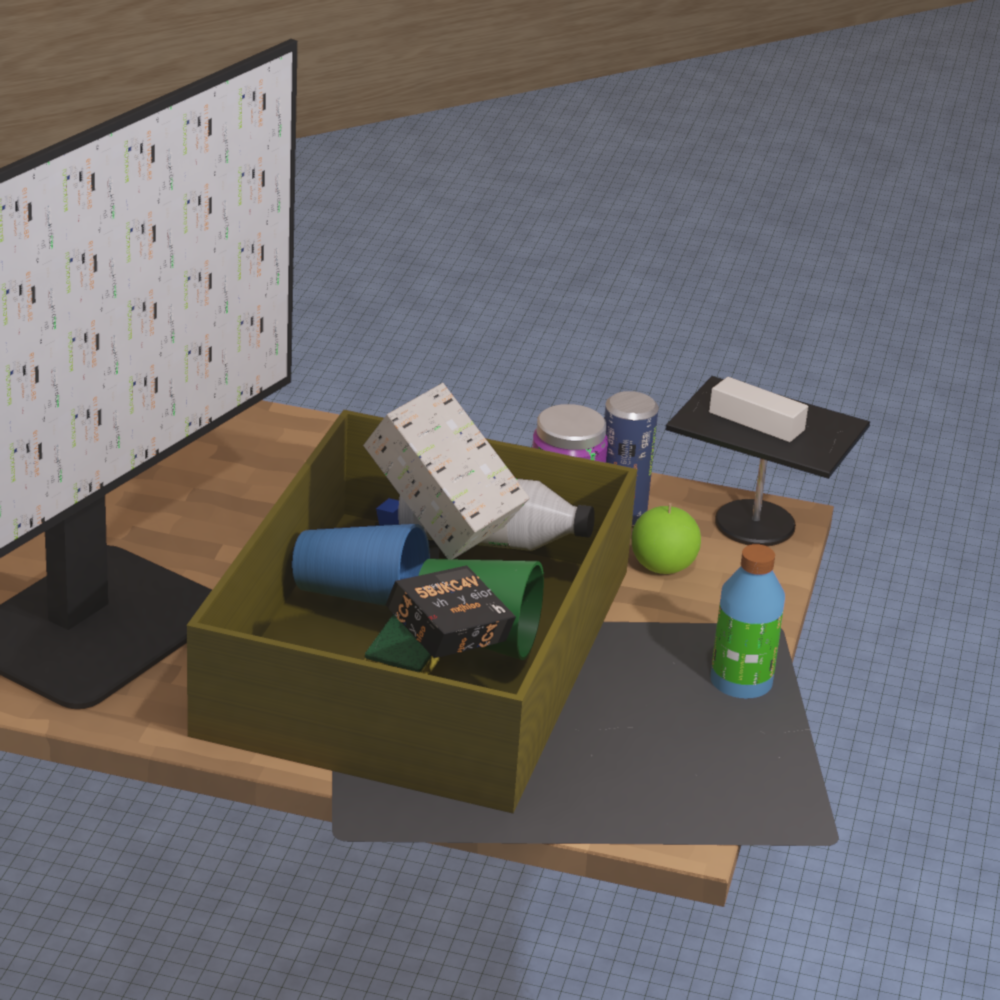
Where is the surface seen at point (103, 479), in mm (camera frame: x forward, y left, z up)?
(2271, 359, 19)

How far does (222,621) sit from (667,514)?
48.2cm

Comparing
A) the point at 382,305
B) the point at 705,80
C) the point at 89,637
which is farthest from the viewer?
the point at 705,80

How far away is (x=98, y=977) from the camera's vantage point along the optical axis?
290.8 centimetres

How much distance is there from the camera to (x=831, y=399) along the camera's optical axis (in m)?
4.18

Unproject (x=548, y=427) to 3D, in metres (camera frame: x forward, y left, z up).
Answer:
(2.465, -0.048, 0.071)

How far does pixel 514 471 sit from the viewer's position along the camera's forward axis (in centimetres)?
245.0

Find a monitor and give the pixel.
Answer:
(134, 350)

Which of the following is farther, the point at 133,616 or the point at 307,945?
the point at 307,945

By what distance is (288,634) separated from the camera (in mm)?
2351

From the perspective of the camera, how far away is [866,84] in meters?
5.36

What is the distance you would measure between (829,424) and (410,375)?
5.668 feet

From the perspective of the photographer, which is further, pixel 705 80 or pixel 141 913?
pixel 705 80

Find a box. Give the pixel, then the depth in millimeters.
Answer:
[450, 611], 2195 millimeters

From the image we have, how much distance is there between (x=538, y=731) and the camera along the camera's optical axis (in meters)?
2.19

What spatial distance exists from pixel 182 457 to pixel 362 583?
373 millimetres

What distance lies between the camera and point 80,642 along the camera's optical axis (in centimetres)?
230.8

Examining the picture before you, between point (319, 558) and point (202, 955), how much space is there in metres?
0.80

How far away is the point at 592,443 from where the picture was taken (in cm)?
246.1
